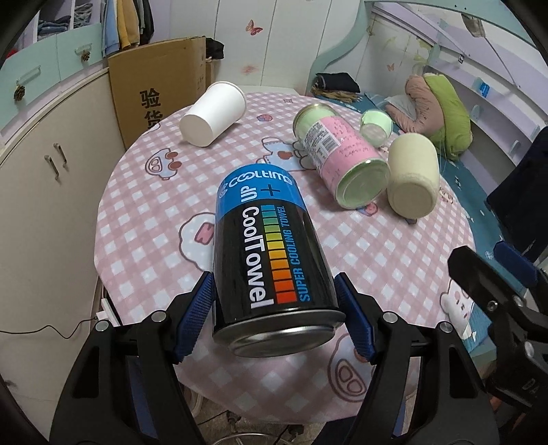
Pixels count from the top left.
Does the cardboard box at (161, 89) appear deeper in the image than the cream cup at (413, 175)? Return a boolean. true
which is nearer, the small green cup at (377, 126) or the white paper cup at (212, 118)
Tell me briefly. The white paper cup, it seems.
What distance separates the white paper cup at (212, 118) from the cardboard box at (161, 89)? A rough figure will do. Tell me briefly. They're about 0.81 m apart.
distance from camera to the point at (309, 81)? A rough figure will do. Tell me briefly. That's 1.42 m.
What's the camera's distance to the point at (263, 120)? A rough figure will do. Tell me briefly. About 0.33 m.
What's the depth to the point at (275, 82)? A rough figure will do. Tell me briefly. It's roughly 1.42 m from the lens.
